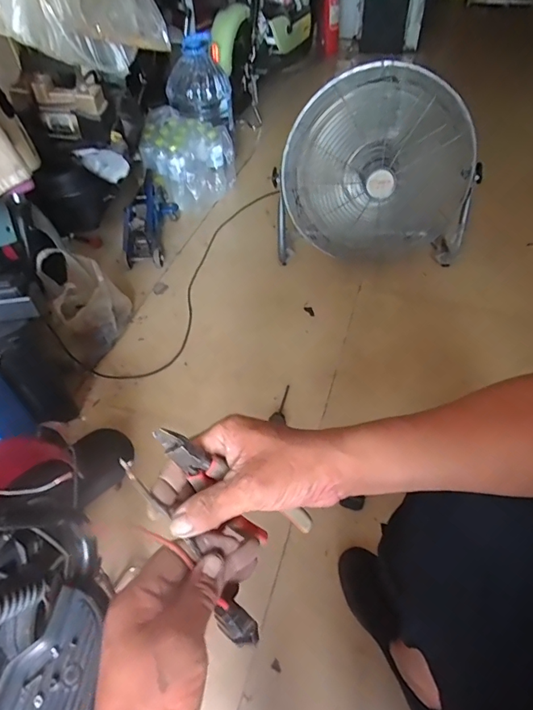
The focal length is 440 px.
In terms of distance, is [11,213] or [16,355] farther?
[11,213]

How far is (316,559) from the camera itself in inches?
31.88

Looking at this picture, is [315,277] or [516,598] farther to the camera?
[315,277]

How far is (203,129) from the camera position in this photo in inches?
57.31

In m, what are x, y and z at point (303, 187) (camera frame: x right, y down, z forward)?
(0.097, -0.444, 1.174)

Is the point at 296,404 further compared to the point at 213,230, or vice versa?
the point at 213,230

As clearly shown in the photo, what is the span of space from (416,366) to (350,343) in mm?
209

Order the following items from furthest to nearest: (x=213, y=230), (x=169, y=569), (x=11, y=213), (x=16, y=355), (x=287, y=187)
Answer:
(x=213, y=230) → (x=287, y=187) → (x=11, y=213) → (x=16, y=355) → (x=169, y=569)

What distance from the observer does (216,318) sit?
3.955 feet

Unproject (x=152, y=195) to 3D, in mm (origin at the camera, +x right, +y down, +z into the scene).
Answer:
(-363, -508, 1405)

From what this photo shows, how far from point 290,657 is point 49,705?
15.84 inches

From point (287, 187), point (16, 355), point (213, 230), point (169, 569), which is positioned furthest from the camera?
point (213, 230)

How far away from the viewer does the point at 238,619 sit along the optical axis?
0.34m

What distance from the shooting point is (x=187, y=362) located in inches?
44.22

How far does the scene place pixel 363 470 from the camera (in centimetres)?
32.6

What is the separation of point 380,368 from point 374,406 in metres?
0.15

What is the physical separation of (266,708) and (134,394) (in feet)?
2.20

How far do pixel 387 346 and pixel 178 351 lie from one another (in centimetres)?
57.7

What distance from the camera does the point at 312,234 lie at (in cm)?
125.4

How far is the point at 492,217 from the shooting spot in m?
1.23

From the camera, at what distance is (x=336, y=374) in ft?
3.56

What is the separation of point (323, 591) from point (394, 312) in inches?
30.55

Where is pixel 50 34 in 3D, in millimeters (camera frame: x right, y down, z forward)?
(-391, -579, 800)
